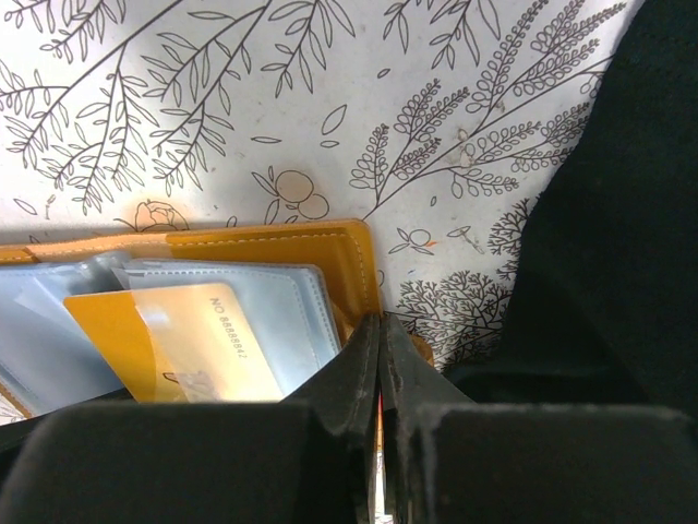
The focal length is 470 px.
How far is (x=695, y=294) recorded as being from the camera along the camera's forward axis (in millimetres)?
101

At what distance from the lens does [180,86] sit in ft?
0.373

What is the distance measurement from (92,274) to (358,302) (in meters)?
0.078

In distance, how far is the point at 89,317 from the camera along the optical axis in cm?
15.0

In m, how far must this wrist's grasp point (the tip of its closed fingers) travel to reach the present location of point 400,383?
0.060

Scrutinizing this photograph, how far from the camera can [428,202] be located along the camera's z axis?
123 mm

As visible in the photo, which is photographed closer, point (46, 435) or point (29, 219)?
point (46, 435)

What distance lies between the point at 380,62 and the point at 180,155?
5.7cm

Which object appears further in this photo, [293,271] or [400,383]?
[293,271]

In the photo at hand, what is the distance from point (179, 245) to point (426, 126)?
0.076 metres

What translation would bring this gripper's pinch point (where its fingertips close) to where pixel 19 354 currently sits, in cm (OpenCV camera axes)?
(-12.6, 1.2, 2.4)

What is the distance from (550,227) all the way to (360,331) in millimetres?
56

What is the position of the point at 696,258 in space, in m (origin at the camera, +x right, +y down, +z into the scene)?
(0.079, -0.001, 0.100)

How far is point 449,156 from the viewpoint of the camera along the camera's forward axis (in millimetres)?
115

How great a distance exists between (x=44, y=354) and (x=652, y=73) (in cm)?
19.9

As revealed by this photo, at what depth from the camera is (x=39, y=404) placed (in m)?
0.193

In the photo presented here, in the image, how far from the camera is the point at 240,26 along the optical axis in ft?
0.339

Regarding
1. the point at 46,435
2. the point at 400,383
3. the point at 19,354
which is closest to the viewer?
the point at 46,435

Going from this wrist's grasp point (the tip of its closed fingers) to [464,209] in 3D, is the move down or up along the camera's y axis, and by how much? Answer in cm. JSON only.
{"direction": "up", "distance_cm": 3.4}

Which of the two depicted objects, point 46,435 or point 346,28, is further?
point 346,28

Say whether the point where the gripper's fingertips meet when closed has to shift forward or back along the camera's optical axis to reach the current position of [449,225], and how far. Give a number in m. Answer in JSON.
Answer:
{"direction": "back", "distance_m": 0.022}

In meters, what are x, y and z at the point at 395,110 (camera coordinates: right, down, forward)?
(0.011, -0.035, 0.109)

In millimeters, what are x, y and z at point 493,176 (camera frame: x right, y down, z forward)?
(36, -21, 116)

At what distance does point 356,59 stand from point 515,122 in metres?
0.039

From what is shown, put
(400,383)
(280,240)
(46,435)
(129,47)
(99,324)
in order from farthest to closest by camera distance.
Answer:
1. (99,324)
2. (280,240)
3. (129,47)
4. (400,383)
5. (46,435)

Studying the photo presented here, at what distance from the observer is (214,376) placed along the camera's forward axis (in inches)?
6.19

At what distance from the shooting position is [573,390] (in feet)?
0.438
